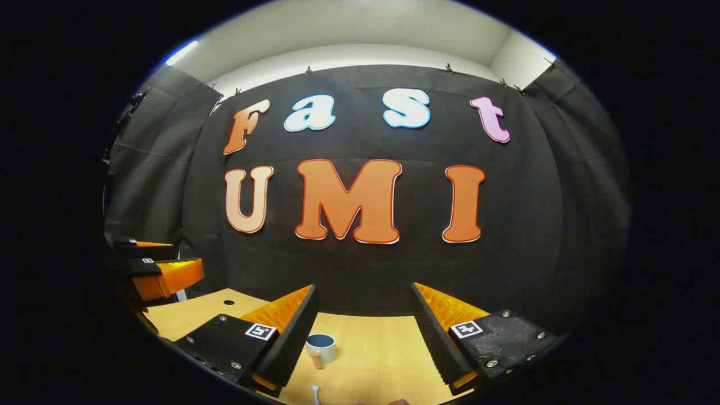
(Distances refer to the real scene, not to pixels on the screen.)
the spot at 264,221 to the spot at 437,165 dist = 71.0 cm.
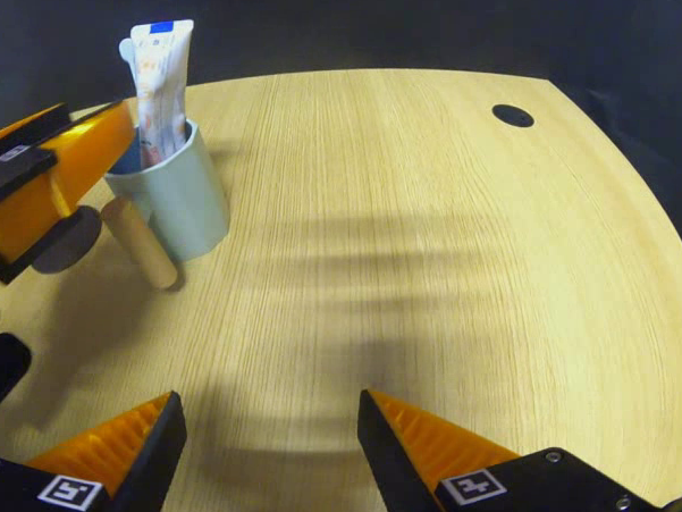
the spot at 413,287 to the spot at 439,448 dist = 16.3 cm.
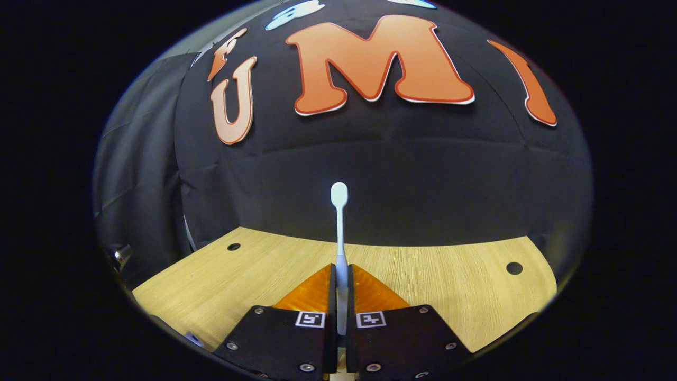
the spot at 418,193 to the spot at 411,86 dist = 24.9 cm.
